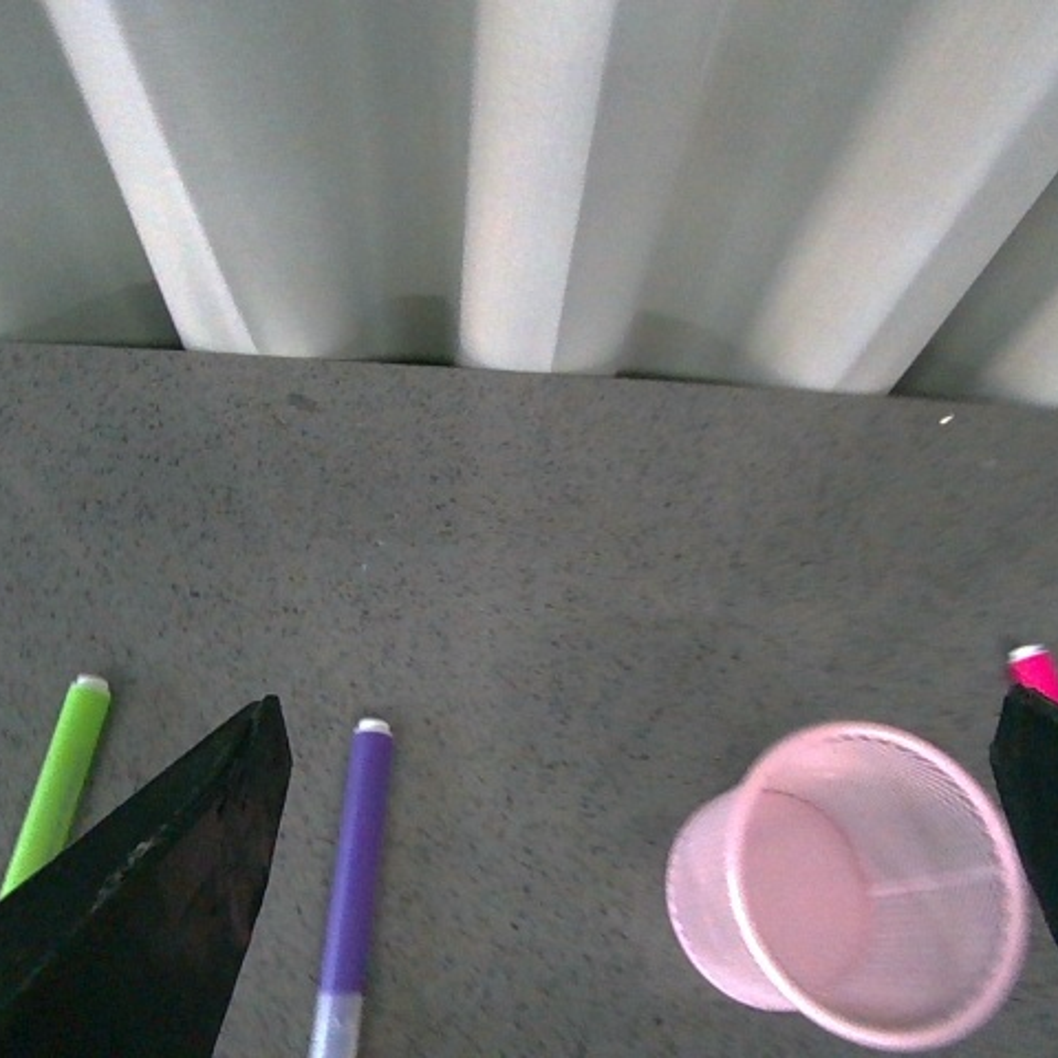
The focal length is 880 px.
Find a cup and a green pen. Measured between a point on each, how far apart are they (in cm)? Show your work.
Cup: at (847, 891), depth: about 31.7 cm
Green pen: at (45, 836), depth: about 31.3 cm
Difference in the image plane: about 29.0 cm
Depth difference = 31.7 - 31.3 = 0.4 cm
Distance = sqrt(difference in the image plane^2 + depth difference^2) = sqrt(29.0^2 + 0.4^2) = 29.0 cm
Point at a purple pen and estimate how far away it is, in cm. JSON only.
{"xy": [371, 748], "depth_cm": 34.3}
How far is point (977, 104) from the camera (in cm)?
31.9
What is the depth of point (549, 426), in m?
0.442
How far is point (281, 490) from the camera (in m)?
0.404
